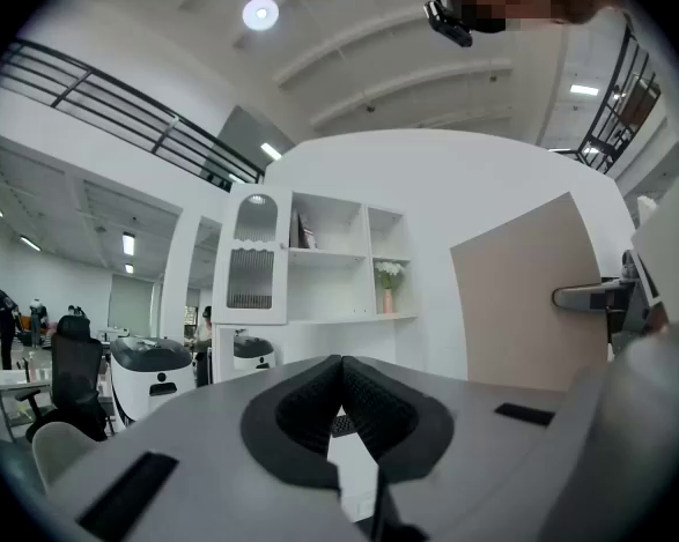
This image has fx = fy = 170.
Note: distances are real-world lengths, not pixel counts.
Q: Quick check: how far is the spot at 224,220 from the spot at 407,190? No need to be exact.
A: It's about 50 inches.
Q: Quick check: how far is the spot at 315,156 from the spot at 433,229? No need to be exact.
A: It's about 71 inches.
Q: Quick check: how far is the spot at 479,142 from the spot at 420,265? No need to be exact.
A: It's about 50 inches.
